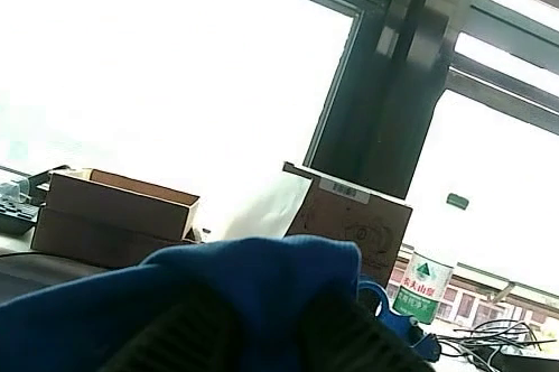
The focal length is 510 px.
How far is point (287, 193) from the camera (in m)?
0.609
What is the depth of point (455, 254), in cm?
71.0
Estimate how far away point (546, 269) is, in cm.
101.6
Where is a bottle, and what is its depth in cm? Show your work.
Position in the image: (435, 257)
Opposite edges: (416, 319), (447, 196)
Span in the image = sqrt((447 - 416)^2 + (319 - 196)^2) = 127 px
Physical span: about 18.0 cm
Distance from the camera = focal length * physical span / span in the image = 510 * 18.0 / 127 = 72.3 cm
